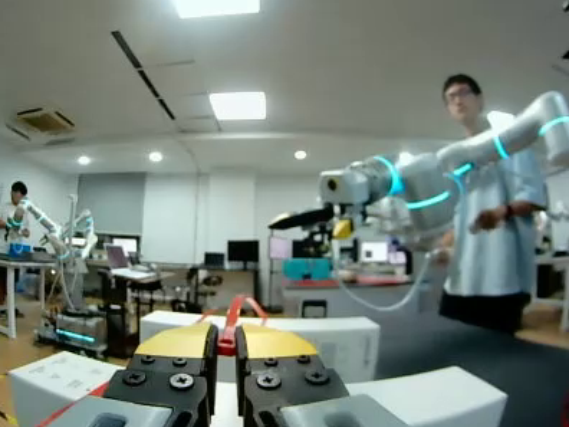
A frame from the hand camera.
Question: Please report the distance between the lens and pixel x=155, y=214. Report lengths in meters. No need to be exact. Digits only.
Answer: 5.0

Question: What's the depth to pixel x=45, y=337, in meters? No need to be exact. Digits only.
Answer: 1.9

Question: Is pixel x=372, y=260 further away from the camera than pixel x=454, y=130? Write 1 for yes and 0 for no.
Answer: 1

